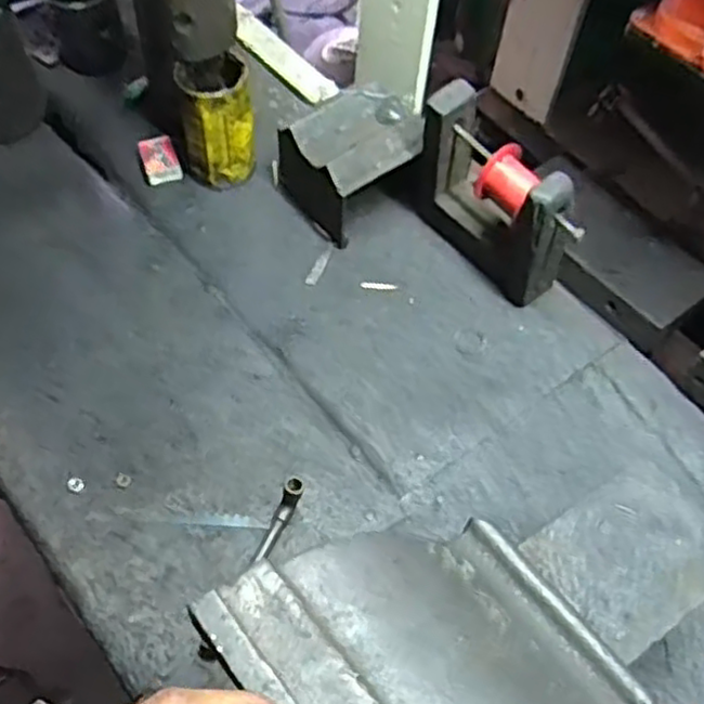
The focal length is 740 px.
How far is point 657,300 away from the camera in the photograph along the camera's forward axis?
3.428ft

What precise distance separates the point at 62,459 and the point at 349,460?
0.892ft

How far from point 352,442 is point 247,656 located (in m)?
0.40

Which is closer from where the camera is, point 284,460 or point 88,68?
point 284,460

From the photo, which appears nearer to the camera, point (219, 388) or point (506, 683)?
point (506, 683)

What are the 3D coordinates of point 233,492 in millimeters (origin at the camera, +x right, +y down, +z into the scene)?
(-111, 132, 667)

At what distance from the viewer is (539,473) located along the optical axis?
0.70 metres

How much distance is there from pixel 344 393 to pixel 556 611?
35.3 cm

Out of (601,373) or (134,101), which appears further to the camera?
(134,101)

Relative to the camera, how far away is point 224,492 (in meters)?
0.67

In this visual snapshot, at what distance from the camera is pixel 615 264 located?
1062mm

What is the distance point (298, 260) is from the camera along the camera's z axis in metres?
0.84

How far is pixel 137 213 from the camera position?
2.869 ft

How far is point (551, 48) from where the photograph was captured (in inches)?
50.74

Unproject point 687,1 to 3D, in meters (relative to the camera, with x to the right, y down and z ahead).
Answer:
(0.329, -0.331, 0.869)

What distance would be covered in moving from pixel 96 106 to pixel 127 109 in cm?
3.9

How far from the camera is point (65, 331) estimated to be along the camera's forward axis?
778 mm

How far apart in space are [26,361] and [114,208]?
0.22m

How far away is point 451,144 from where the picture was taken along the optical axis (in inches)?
31.35

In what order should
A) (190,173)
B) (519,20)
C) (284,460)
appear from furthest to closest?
(519,20) > (190,173) > (284,460)

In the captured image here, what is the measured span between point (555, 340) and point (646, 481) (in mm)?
288

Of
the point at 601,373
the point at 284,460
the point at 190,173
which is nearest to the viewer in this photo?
the point at 284,460

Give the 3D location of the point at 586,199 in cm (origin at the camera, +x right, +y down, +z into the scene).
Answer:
(30.8, -18.6, 109.3)
